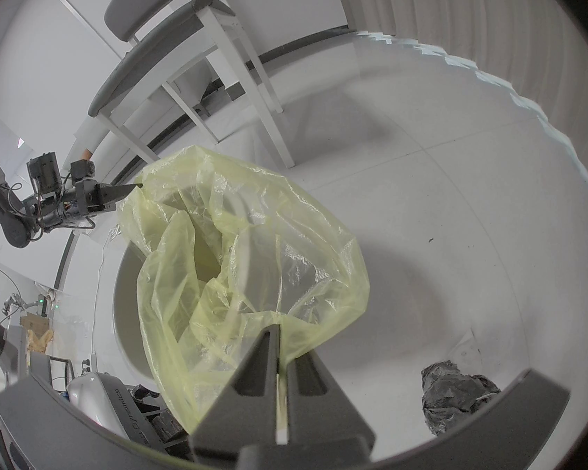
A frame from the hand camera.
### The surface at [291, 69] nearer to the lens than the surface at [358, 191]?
No

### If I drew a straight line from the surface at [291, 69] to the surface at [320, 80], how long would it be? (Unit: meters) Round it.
0.44 m

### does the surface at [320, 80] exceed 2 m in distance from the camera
No

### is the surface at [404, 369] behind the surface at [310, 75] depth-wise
No

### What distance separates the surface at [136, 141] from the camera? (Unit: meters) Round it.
0.33 m

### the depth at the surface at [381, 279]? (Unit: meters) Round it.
0.30 m

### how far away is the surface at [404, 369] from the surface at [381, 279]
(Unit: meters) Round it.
0.16 m

